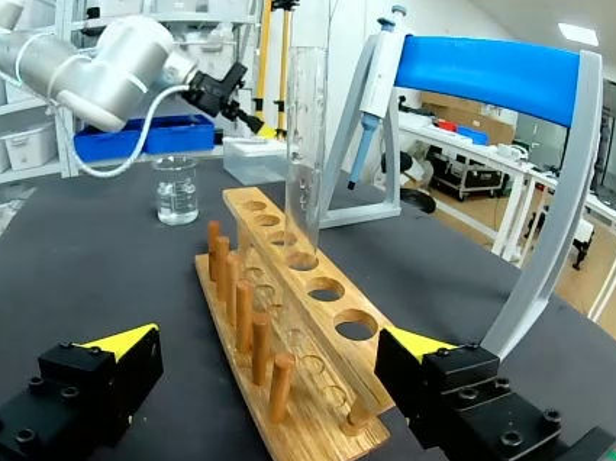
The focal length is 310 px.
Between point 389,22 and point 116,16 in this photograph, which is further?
point 116,16

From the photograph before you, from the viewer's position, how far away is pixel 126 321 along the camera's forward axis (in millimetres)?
226

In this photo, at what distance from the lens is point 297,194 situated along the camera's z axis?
0.164 m

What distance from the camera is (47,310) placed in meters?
0.207

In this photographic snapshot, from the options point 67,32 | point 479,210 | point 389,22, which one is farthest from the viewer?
point 479,210

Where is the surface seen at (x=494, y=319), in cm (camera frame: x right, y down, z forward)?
(20.2, 9.5, 27.3)

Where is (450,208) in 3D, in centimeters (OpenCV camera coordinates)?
(115.5, -17.3, 228.3)

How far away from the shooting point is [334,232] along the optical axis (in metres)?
0.418

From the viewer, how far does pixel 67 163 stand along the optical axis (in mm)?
1322

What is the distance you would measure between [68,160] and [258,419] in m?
1.836

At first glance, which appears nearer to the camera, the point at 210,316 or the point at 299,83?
the point at 299,83

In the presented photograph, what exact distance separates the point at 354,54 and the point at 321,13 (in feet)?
1.659

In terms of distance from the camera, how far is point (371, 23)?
7.978 feet

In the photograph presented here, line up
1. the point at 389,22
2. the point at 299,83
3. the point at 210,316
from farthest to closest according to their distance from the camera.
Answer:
the point at 389,22 → the point at 210,316 → the point at 299,83

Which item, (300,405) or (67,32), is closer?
(300,405)

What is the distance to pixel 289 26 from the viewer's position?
1.745m

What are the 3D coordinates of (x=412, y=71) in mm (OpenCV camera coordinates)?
(121, -173, 293)

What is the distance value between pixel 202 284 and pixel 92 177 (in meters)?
0.482

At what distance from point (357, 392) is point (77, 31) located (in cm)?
204.9

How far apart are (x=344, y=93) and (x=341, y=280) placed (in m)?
2.775

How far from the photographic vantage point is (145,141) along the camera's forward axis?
1.484 meters

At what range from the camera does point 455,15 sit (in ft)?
9.413

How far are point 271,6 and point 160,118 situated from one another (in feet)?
3.737
